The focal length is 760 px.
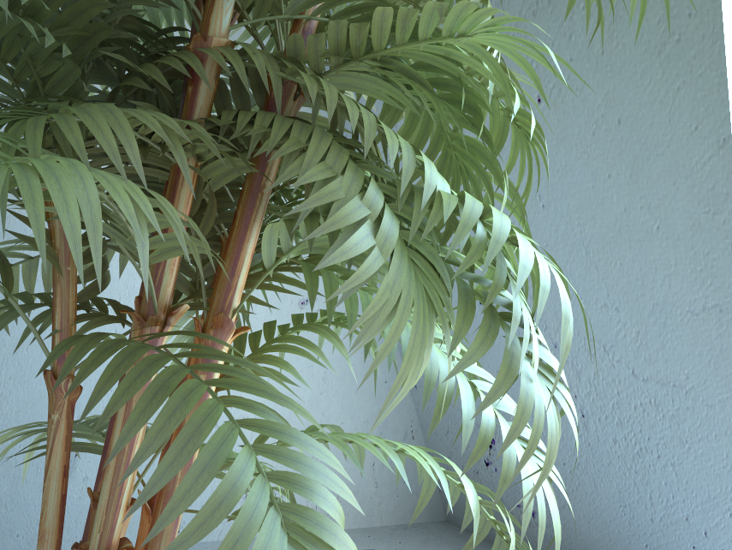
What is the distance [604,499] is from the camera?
6.84 feet

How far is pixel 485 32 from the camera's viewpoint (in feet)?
2.04

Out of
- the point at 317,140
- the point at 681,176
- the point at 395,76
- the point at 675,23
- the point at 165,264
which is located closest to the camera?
the point at 317,140

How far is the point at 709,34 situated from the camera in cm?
131

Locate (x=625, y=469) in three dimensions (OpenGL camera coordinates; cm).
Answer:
(67, -51, -197)

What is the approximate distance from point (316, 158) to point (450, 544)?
2173 mm

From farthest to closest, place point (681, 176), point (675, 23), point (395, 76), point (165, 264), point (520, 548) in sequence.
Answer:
1. point (681, 176)
2. point (675, 23)
3. point (520, 548)
4. point (395, 76)
5. point (165, 264)

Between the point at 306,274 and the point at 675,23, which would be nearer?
the point at 306,274

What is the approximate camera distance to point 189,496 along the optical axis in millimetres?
475

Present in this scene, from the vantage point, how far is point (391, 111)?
808mm

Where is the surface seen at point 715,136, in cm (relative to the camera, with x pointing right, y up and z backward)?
(65, 26, -139)

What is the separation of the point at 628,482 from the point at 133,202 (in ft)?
5.97

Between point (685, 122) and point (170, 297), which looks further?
point (685, 122)

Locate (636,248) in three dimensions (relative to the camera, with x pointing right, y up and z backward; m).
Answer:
(0.58, 0.06, -1.63)

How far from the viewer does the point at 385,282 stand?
1.69 feet

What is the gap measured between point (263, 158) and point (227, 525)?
5.35ft

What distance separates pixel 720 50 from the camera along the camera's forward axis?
4.30 feet

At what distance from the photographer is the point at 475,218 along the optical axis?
21.2 inches

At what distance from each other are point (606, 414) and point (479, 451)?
143cm

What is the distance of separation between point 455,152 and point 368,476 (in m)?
1.79

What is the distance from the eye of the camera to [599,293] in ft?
5.77

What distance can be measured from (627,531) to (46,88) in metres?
1.95

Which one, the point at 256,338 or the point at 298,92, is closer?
the point at 298,92
